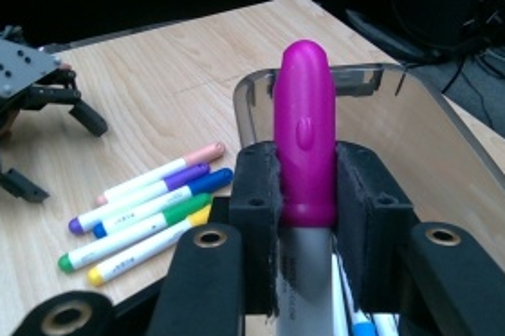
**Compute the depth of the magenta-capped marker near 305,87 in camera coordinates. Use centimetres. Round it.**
11 cm

